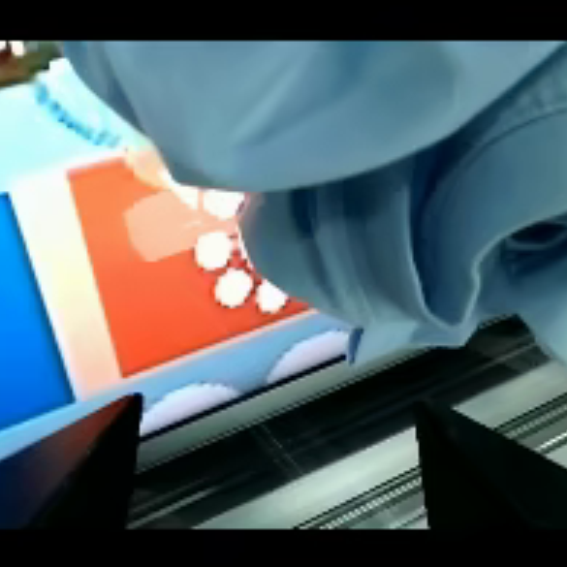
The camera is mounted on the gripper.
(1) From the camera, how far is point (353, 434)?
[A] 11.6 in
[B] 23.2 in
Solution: A
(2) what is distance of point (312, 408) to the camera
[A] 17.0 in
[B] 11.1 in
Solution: B
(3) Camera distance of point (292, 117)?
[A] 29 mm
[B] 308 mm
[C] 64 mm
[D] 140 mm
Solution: D
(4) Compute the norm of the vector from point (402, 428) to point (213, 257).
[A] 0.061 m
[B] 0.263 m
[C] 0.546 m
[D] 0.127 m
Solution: D
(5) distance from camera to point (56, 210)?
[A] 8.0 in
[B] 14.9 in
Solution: A
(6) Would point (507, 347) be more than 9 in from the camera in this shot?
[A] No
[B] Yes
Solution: B
